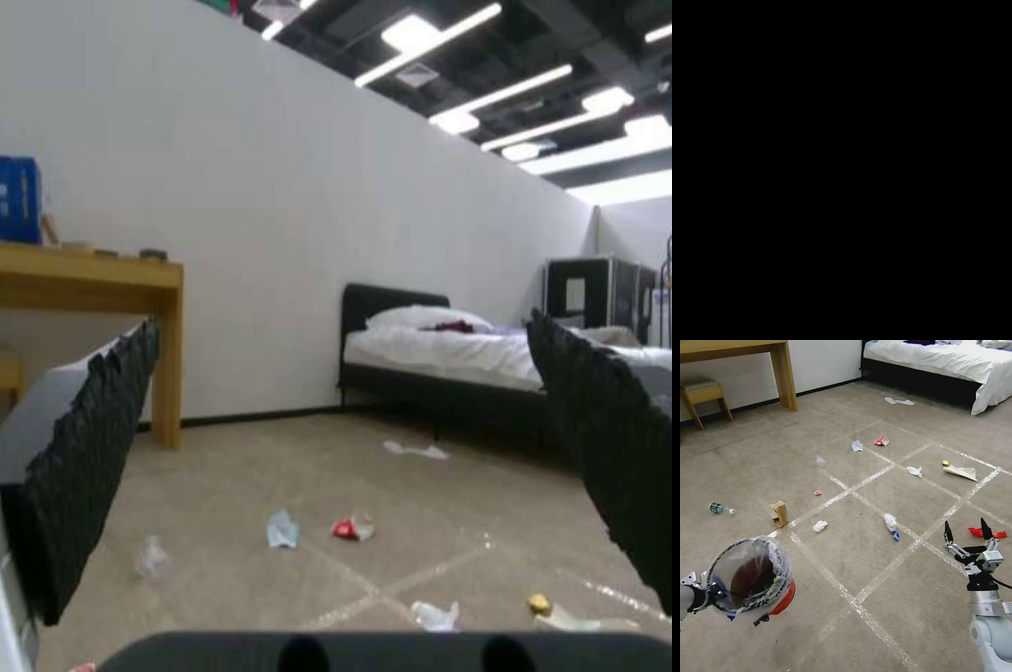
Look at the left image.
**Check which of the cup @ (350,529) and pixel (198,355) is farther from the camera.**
Pixel (198,355) is the farther one.

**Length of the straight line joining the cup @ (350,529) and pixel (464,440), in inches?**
Roughly 67.2 inches in a straight line.

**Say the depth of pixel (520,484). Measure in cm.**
That's 231.8 centimetres.

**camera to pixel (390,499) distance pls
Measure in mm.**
Roughly 1993 millimetres.

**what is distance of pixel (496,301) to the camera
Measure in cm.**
It's about 532.6 centimetres away.

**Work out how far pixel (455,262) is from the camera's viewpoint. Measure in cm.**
Its depth is about 480.6 centimetres.

